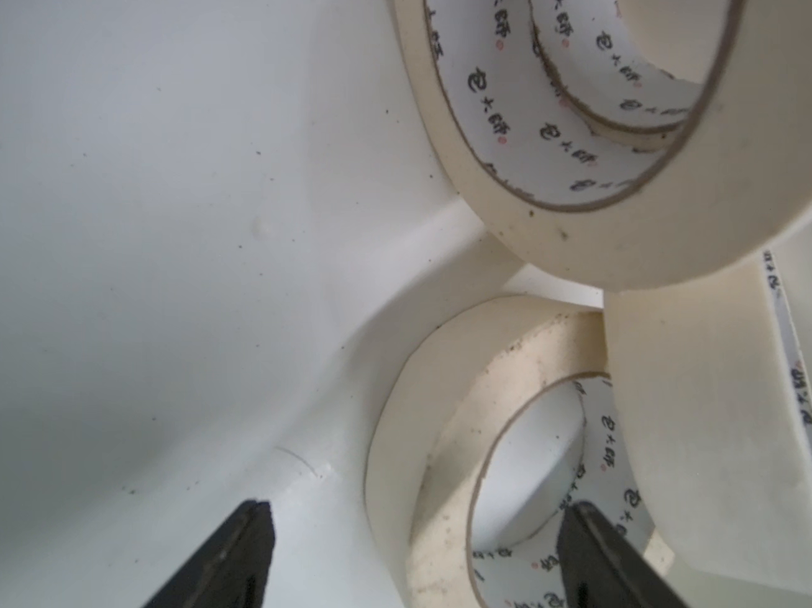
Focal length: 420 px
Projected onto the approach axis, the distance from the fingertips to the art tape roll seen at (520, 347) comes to 0.033 meters.
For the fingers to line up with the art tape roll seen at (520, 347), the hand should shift 0.026 meters right.
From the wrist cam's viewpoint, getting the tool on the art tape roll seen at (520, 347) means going up.
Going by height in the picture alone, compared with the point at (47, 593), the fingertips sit higher.
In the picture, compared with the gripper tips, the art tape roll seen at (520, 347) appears higher.
